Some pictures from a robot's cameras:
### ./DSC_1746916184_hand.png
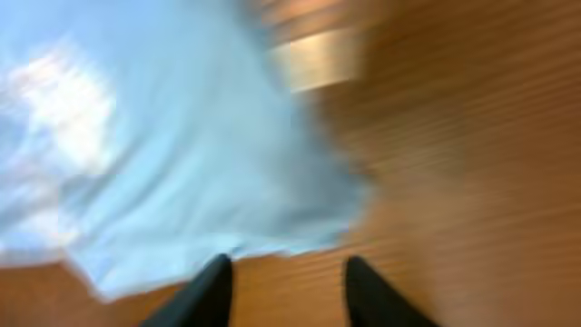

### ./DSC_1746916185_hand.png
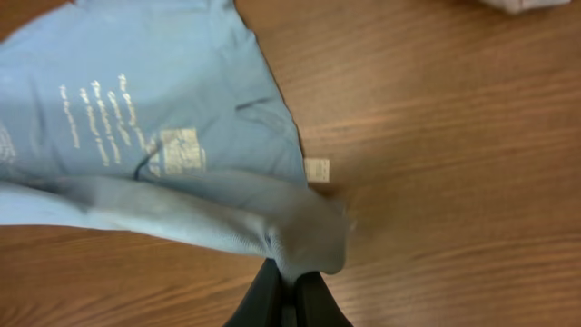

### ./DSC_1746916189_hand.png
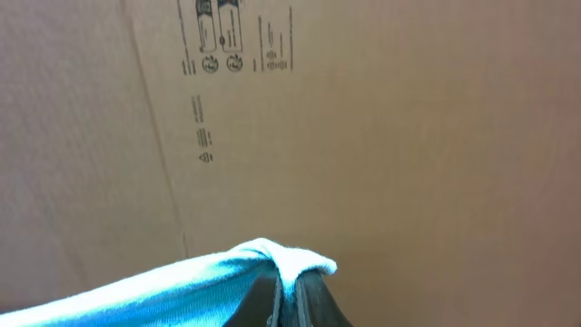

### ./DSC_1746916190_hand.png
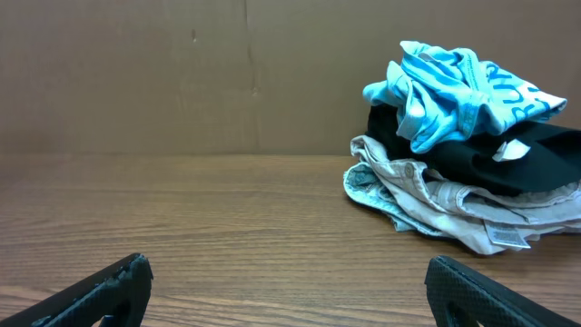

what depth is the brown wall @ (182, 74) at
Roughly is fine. 577 mm
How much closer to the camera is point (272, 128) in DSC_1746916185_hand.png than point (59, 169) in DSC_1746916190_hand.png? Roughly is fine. 264 mm
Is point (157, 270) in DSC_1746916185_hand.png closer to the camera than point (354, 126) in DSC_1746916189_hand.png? Nope
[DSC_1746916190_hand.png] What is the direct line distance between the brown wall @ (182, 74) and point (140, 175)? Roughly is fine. 215 mm
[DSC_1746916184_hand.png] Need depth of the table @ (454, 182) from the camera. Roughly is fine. 177 mm
